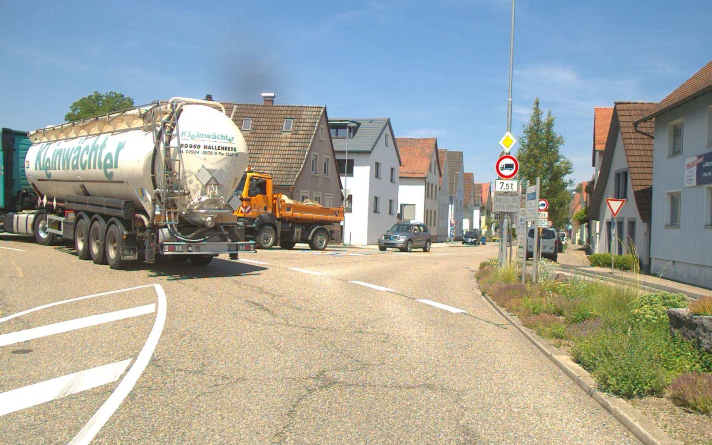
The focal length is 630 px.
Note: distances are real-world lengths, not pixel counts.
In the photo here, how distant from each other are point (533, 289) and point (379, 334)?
15.7 ft

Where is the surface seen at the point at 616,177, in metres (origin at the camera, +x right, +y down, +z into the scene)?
(13.44, -2.23, 32.10)

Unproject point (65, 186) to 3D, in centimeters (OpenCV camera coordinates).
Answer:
(-886, -105, 1930)

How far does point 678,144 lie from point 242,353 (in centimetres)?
2279

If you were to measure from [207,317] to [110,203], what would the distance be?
789 cm

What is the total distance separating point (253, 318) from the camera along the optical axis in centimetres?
920

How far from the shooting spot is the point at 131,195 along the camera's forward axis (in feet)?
49.6

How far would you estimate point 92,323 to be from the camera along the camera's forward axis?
27.9ft

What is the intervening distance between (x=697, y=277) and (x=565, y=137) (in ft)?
44.9

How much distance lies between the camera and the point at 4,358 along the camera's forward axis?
657 cm

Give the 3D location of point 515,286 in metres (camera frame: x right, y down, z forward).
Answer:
(3.05, 1.17, 11.96)

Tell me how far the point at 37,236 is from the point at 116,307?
1400 cm

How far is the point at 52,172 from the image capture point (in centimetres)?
2005

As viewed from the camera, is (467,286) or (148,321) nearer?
(148,321)

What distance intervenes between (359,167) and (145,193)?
3521 centimetres

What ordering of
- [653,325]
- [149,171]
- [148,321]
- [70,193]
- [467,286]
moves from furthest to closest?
[70,193] > [467,286] > [149,171] > [148,321] > [653,325]

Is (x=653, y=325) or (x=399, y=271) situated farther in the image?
(x=399, y=271)

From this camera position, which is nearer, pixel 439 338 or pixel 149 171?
pixel 439 338

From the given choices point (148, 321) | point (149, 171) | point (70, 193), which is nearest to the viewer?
point (148, 321)

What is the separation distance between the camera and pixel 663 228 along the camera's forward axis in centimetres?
2481

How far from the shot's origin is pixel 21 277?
1358 cm

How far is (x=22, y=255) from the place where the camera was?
1853cm

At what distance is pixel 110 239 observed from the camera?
1571 cm
